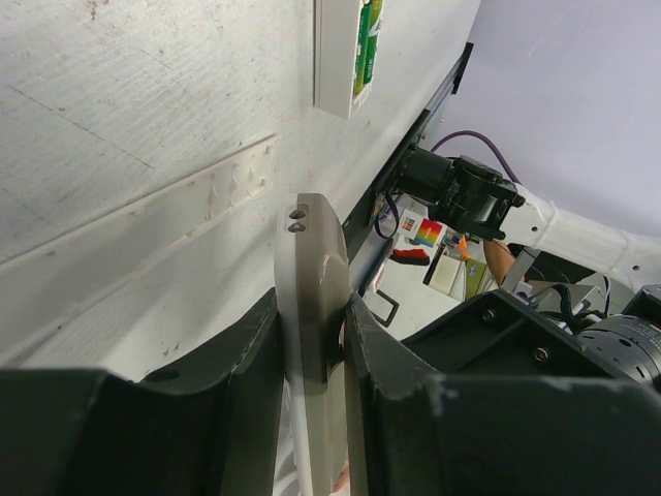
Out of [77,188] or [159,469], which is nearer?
[159,469]

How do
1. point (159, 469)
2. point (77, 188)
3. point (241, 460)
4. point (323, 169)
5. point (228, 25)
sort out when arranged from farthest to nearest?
point (323, 169) → point (228, 25) → point (77, 188) → point (241, 460) → point (159, 469)

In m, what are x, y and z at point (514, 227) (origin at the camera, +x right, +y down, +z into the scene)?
(0.220, -0.029, 0.478)

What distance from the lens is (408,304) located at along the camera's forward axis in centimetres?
278.8

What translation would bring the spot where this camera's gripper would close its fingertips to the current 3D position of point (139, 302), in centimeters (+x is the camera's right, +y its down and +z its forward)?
(-6.6, 0.2, 0.3)

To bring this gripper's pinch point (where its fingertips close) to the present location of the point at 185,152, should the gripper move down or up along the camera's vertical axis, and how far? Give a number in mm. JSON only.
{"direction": "up", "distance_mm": 52}

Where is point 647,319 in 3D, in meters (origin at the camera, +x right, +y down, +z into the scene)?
(0.210, 0.044, 0.264)

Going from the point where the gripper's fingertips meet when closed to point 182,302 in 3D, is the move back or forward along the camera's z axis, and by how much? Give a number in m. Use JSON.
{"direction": "forward", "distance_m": 0.033}

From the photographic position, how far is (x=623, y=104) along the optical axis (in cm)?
63.4

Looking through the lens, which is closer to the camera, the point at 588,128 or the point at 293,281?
the point at 293,281

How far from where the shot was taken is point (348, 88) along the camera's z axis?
197 millimetres

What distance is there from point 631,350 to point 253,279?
0.22 meters

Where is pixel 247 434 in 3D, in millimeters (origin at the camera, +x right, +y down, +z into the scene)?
(-16, 37, 82)

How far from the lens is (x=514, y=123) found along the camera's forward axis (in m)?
0.73

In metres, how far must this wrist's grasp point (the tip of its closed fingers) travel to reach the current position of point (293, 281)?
0.04

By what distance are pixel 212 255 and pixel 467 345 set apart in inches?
4.99

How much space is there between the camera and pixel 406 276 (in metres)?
2.92

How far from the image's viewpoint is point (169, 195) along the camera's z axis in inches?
5.49

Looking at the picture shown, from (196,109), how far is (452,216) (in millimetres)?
419

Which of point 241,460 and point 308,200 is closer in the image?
point 241,460

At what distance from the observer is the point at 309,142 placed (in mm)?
236

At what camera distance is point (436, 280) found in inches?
115.70

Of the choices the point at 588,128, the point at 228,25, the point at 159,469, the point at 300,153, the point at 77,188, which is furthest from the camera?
the point at 588,128

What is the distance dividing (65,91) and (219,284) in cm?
13.0

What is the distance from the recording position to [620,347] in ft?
0.72

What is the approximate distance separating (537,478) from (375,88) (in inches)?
12.36

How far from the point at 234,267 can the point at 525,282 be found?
2.965 ft
